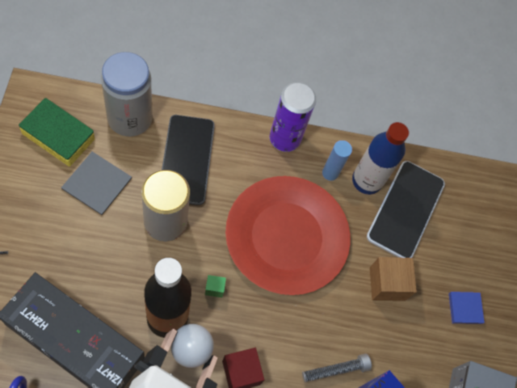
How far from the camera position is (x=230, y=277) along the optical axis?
1.049 metres

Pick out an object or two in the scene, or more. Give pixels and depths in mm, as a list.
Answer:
- jar (127,94): 1003 mm
- phone (405,210): 1120 mm

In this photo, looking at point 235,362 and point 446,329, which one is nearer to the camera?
point 235,362

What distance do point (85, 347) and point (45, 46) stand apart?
5.088ft

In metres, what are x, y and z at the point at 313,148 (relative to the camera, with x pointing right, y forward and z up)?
(0.090, 1.154, 0.075)

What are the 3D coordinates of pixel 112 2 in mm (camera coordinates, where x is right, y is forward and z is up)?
(-488, 2342, 639)

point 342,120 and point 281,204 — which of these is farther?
point 342,120

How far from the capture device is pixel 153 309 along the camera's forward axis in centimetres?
87.5

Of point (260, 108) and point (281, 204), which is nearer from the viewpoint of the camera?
point (281, 204)

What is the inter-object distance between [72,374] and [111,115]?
0.386 metres

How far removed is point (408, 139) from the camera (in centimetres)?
227.3

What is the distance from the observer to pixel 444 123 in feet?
7.595

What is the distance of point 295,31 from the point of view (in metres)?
2.387

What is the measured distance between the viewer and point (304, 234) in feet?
3.568

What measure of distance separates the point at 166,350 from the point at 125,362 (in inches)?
4.34

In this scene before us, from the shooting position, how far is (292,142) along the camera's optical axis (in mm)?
1112

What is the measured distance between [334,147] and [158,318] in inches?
14.60

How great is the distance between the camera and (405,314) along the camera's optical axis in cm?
106.0
